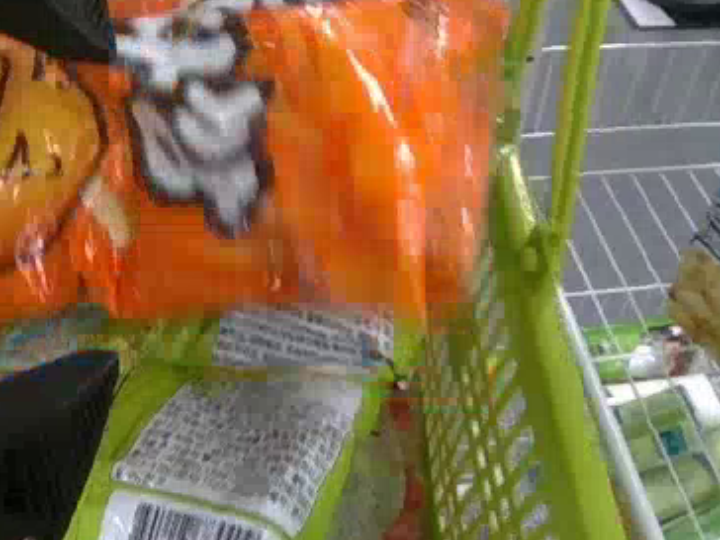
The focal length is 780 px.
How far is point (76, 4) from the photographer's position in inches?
5.90

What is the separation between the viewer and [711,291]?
45.3 centimetres

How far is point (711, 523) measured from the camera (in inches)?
25.04

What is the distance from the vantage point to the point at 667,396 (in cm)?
68.6

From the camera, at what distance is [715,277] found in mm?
448
